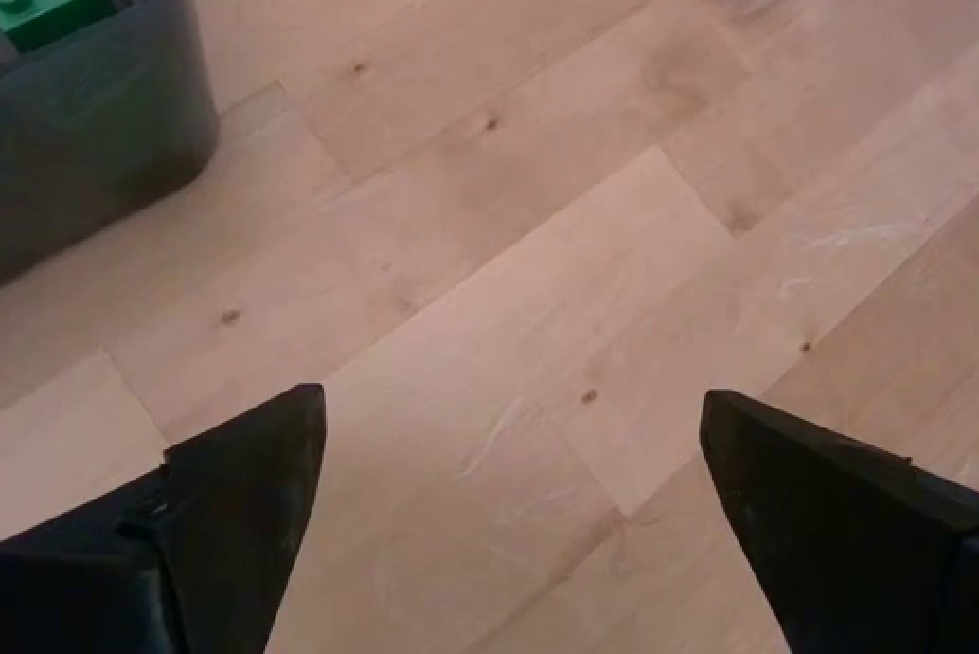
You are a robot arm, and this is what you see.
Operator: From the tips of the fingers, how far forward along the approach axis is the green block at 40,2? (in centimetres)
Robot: 10.3 cm.
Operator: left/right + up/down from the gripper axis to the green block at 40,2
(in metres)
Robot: Left 0.134 m, then up 0.082 m.
